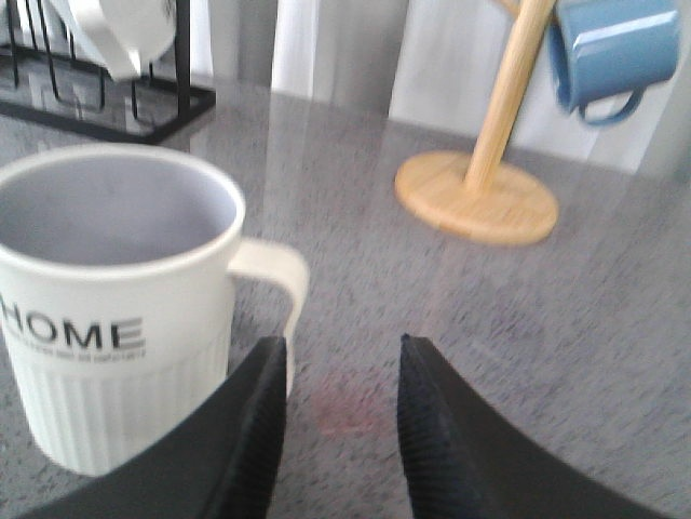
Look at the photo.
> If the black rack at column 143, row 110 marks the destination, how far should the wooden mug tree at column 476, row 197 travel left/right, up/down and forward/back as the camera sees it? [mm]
282 mm to the left, 81 mm up, 54 mm forward
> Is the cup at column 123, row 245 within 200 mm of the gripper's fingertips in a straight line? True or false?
true
